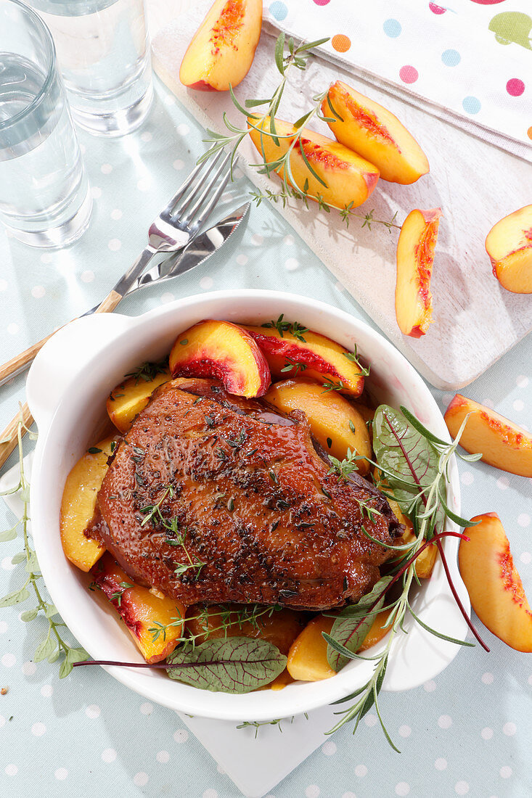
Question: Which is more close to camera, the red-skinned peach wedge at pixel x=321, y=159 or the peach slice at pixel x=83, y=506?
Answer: The peach slice

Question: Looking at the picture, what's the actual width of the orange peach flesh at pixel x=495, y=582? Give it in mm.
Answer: 29 mm

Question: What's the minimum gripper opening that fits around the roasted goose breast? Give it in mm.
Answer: 93 mm

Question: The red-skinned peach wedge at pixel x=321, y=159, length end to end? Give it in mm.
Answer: 82 mm

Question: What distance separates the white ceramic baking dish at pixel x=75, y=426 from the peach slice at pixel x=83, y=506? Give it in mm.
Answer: 40 mm

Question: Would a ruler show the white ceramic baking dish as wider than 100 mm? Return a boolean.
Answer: True

